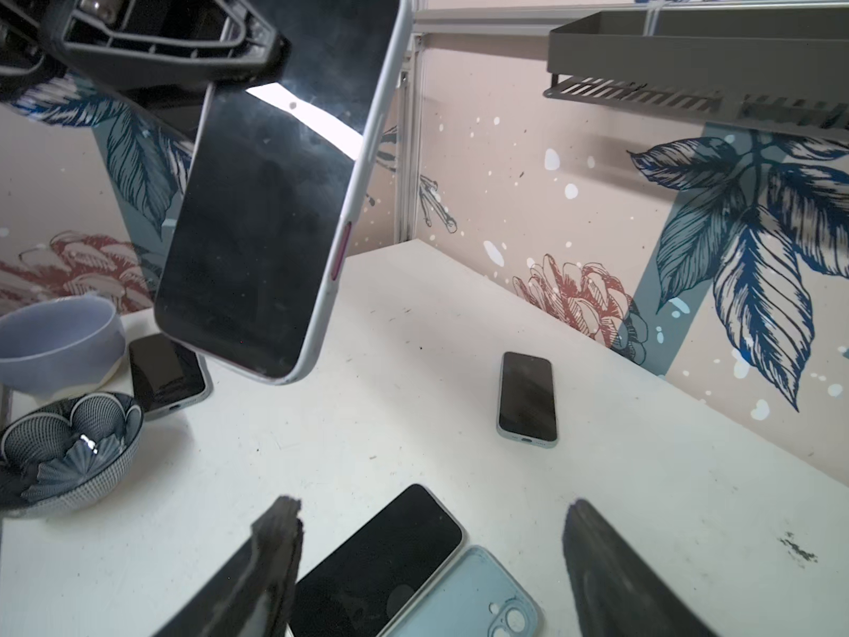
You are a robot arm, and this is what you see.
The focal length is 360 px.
which way from the patterned bowl at 55,461 are the jaws in the image, right or left? Right.
If the pale blue case at 455,609 were picked up and set down at the patterned bowl at 55,461, which way would it have moved across the image: left or right? Left.
Which direction, right or left, takes the gripper farther from the bare phone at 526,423? Left.
To reach the pale blue case at 455,609, which is stationary, would the bare phone move closer to the camera or farther from the camera? Closer.
